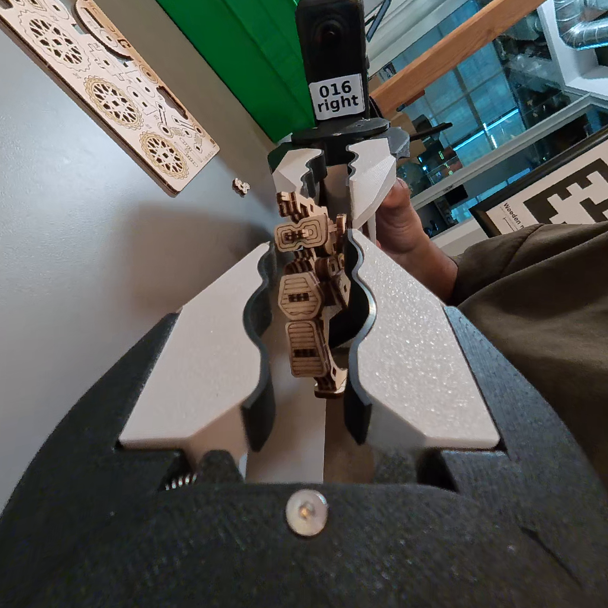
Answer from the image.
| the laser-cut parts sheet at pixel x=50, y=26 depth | 177 millimeters. |
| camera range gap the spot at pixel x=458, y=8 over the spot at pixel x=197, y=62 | 4067 millimeters. |
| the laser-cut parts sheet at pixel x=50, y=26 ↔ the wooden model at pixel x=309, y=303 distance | 207 millimeters. |
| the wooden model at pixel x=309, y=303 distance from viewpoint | 136 millimeters. |
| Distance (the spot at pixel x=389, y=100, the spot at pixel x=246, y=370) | 2887 millimeters. |
